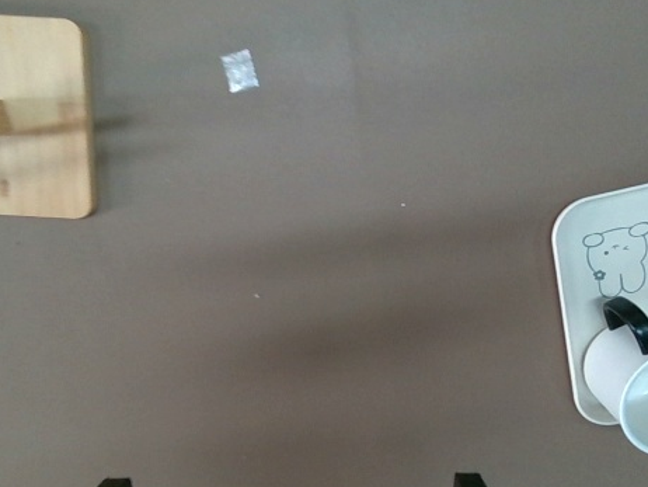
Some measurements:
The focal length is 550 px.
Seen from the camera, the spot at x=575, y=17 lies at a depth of 44 cm.
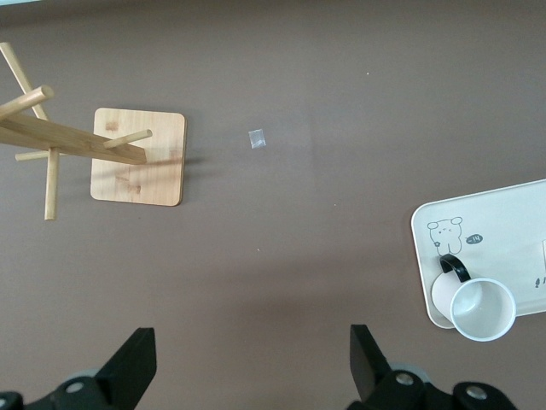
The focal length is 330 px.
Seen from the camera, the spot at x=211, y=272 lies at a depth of 58 cm.
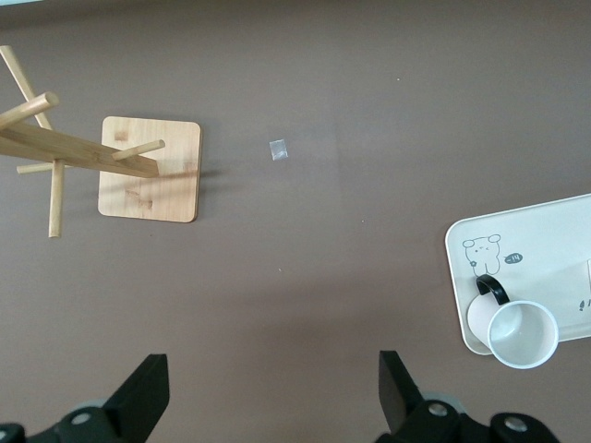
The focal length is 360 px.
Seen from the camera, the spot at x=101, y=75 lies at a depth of 58 cm.
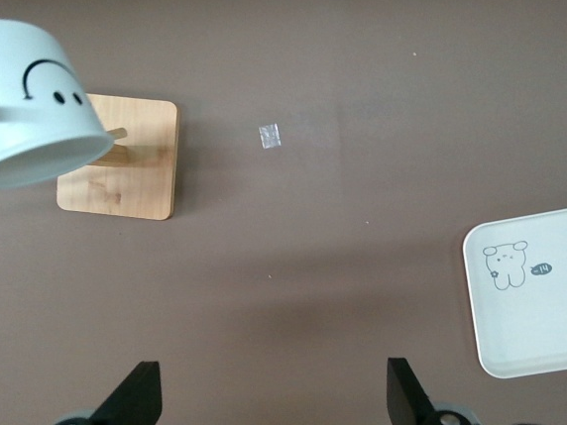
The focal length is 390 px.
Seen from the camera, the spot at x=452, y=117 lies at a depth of 50 cm.
